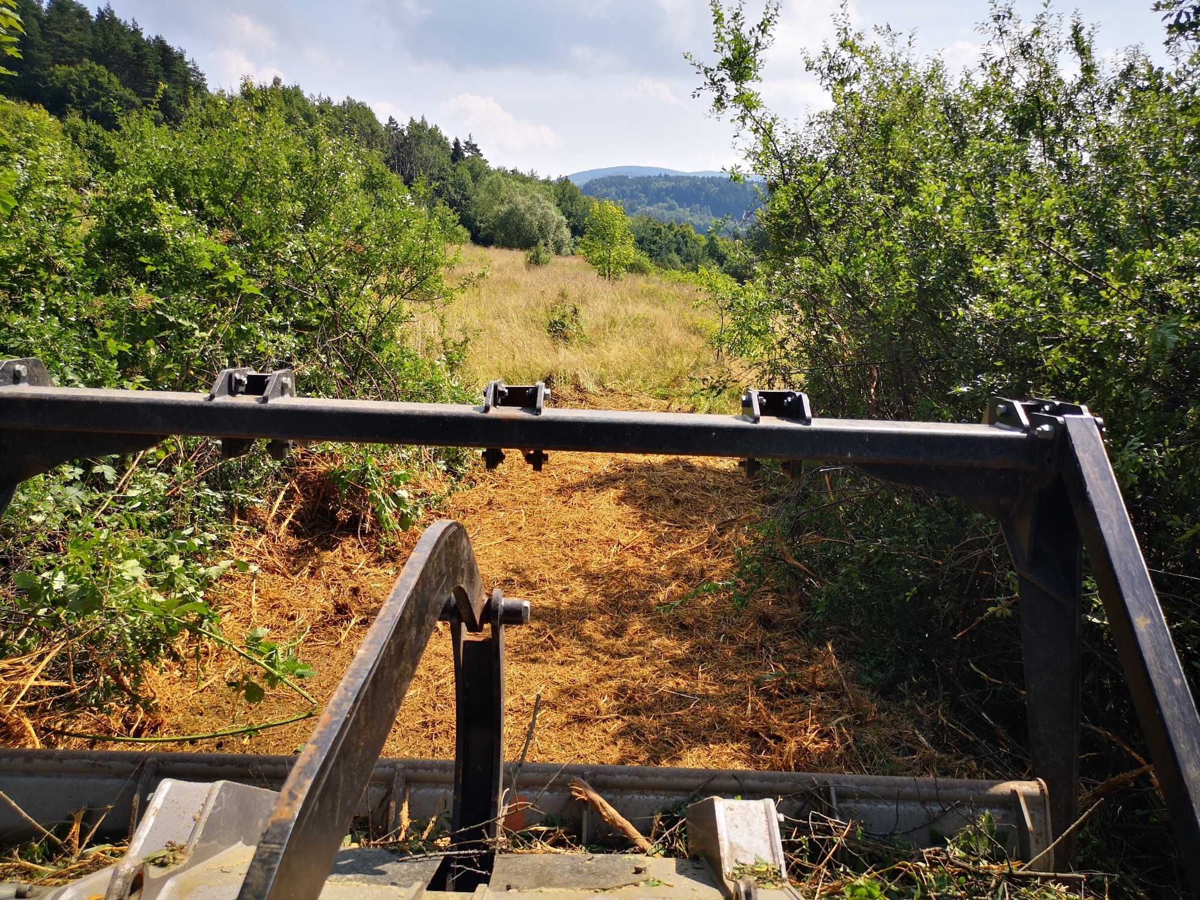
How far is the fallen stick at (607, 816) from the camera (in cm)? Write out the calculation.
Opposite edges: (570, 780), (650, 853)
Actual size ≈ 31.5 cm
Apparent size = √((650 - 570)² + (853 - 780)²) = 108 px
Focal length ≈ 720 px
Depth = focal length × actual size / apparent size = 720 × 31.5 / 108 = 210.0 cm
